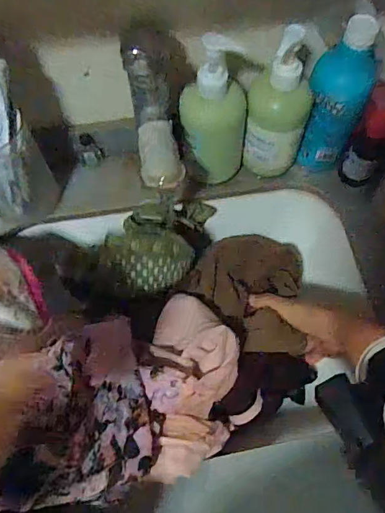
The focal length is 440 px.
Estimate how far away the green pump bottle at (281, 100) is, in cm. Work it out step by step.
Opposite edges: (286, 27), (274, 177)
Real size ≈ 16.4 cm
Size in pixels = √((286 − 274)² + (177 − 27)²) = 150 px
Depth = focal length × real size ÷ size in pixels = 440 × 16.4 ÷ 150 = 48.1 cm
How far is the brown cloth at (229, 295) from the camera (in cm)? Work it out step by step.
Opposite edges: (176, 286), (302, 286)
Real size ≈ 14.5 cm
Size in pixels = 302 − 176 = 126 px
Depth = focal length × real size ÷ size in pixels = 440 × 14.5 ÷ 126 = 50.6 cm
